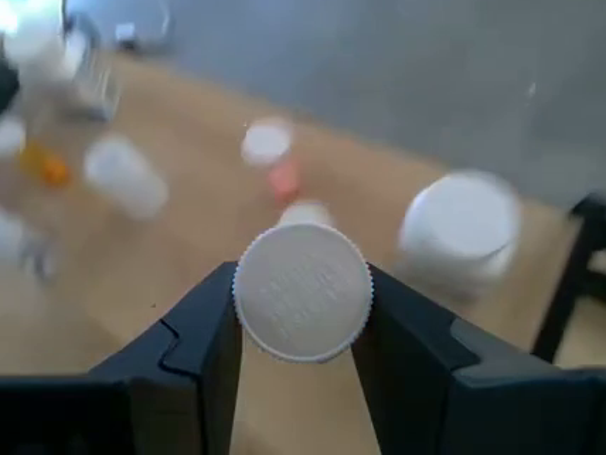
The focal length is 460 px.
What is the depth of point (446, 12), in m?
1.527
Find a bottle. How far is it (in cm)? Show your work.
Location: (302, 292)
Edges: (254, 239), (354, 340)
Size in pixels = √((354 − 254)² + (340 − 239)²) = 142 px
Actual size ≈ 2.6 cm
Distance = focal length × actual size ÷ size in pixels = 460 × 2.6 ÷ 142 = 8.4 cm
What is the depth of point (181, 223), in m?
0.317
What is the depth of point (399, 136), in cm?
137.8
